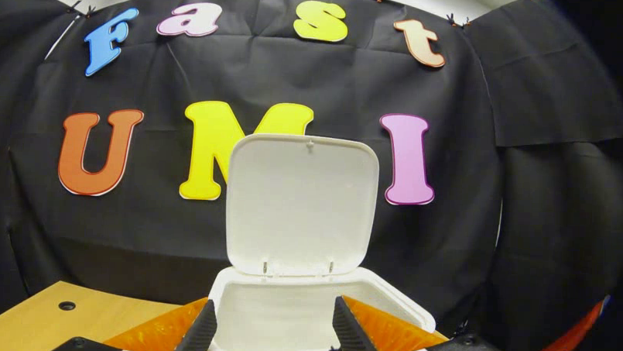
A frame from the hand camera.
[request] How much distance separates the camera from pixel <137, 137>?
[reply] About 52.1 cm.
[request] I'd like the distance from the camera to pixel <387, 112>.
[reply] Approximately 68.5 cm.
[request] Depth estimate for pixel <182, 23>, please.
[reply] Roughly 57.3 cm.
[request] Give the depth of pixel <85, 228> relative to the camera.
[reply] The depth is 43.8 cm.
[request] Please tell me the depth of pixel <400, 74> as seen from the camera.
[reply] 70.2 cm, roughly.
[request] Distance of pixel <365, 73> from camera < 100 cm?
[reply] yes
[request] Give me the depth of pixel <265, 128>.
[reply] I'd estimate 61.1 cm.
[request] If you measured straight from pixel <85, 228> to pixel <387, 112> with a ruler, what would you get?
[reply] roughly 92.9 cm
